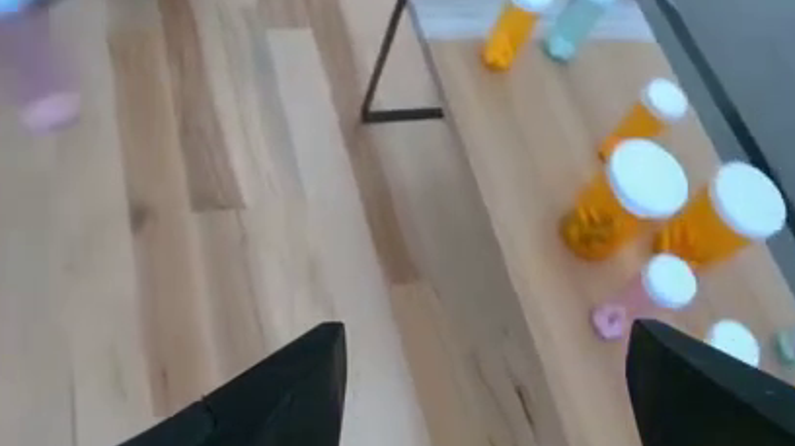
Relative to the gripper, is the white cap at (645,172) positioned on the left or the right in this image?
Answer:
right
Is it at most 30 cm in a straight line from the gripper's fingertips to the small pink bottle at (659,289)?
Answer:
yes
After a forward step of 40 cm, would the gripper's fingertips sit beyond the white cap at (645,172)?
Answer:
yes
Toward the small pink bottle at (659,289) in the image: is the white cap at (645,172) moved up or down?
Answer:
down
